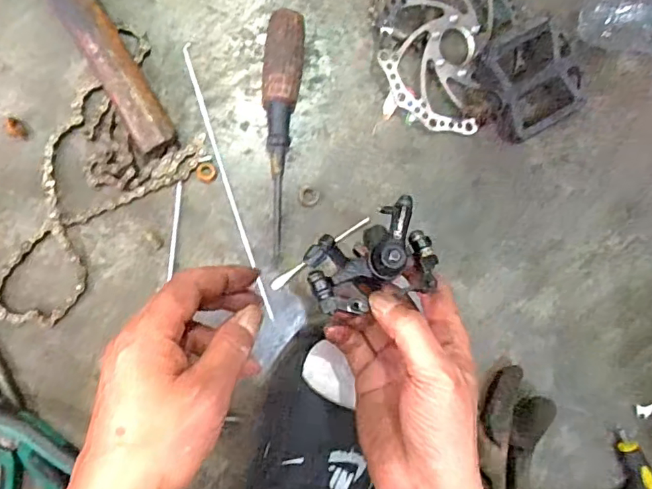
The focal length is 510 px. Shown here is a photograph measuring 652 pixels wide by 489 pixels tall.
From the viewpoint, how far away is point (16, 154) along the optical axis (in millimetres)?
421

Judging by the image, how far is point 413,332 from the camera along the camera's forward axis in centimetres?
30.1

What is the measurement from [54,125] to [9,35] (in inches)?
3.10

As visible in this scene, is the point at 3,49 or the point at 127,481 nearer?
the point at 127,481

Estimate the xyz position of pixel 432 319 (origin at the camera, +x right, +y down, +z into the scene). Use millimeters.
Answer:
(72, 51, 346)

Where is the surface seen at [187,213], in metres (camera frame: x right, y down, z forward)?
(-0.119, -0.026, 0.441)

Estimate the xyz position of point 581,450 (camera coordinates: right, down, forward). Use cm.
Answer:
(25.5, 20.5, 51.0)

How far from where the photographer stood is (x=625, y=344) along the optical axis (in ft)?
1.678

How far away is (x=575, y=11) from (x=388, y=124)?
0.722ft

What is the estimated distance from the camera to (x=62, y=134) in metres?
0.419

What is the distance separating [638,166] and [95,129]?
50.7 cm

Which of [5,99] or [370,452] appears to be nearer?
[370,452]

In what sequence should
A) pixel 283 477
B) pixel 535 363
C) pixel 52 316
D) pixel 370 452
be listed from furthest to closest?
1. pixel 535 363
2. pixel 52 316
3. pixel 283 477
4. pixel 370 452

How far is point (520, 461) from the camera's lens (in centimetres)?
46.4

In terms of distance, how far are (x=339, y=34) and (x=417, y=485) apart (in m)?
0.368

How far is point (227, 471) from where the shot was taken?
453mm

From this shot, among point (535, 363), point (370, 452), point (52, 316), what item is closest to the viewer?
point (370, 452)

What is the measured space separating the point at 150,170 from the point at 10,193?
4.44 inches

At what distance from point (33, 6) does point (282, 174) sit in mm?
243

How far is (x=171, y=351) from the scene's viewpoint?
10.69 inches

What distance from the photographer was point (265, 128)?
0.451 metres

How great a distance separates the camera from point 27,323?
41.8 centimetres

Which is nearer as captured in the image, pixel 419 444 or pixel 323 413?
pixel 419 444
